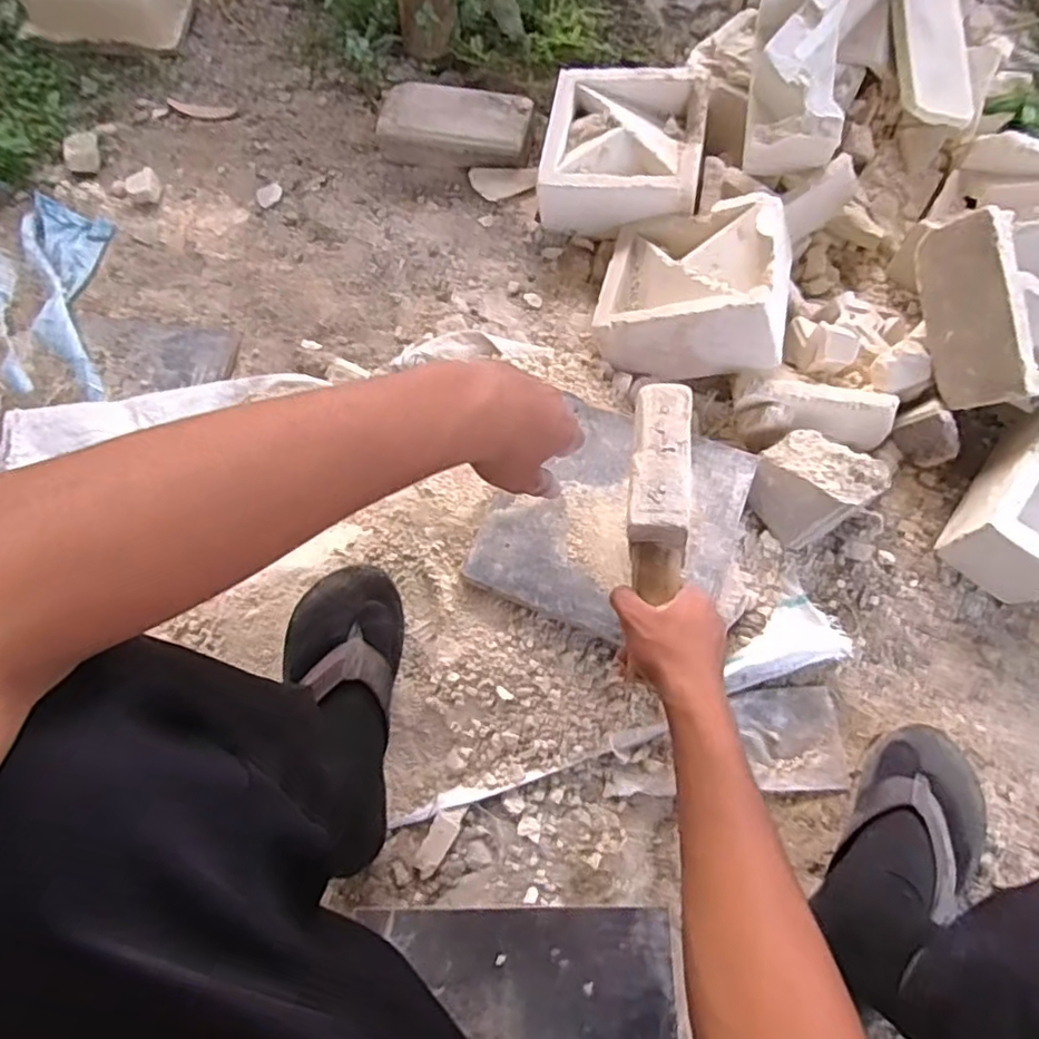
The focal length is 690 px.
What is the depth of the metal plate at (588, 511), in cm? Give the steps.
Edge pixels: (474, 536), (735, 615)
True span ≈ 28.7 cm
Span in the image = sqrt((735 - 474)^2 + (615 - 536)^2) = 273 px
Depth = focal length * true span / span in the image = 690 * 28.7 / 273 = 72.5 cm
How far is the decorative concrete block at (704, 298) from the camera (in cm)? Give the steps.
Edge pixels: (600, 290), (790, 290)
True span ≈ 23.2 cm
Span in the image = 790 - 600 = 190 px
Depth = focal length * true span / span in the image = 690 * 23.2 / 190 = 84.3 cm
